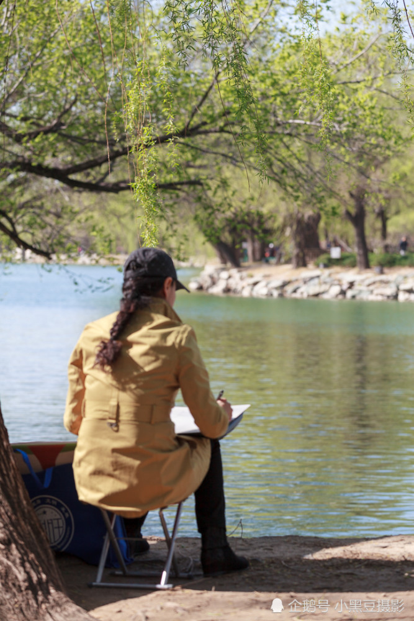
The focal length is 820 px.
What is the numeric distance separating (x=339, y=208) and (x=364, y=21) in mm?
2624

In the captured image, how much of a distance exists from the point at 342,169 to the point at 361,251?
3036cm

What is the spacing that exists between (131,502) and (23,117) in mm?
8596

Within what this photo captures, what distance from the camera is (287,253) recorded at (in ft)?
159

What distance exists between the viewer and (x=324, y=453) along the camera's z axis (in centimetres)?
909

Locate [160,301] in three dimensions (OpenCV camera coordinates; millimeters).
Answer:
(-197, -38, 3480)

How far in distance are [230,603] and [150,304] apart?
4.34ft

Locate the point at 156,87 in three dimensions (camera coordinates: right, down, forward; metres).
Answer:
(-0.60, -2.63, 9.73)

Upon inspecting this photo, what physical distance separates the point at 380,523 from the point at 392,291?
105ft

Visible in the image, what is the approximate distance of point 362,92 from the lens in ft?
37.0

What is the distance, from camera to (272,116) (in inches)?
423

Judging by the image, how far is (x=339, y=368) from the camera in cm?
1614

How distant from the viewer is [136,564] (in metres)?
4.17

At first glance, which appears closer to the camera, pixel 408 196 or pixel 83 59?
pixel 83 59

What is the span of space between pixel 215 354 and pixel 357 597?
47.2 feet

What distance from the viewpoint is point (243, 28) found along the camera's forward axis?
4.50 meters

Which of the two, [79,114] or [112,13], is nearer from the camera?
[112,13]

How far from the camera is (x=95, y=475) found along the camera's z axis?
11.2 feet

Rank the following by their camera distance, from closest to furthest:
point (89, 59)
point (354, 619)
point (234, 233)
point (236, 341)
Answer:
point (354, 619)
point (89, 59)
point (234, 233)
point (236, 341)

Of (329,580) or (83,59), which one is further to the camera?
(83,59)

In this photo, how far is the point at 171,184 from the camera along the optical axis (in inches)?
440

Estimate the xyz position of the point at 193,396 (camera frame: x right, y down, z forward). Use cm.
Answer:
(-6, 35, 340)

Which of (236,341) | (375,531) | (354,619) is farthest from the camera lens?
(236,341)
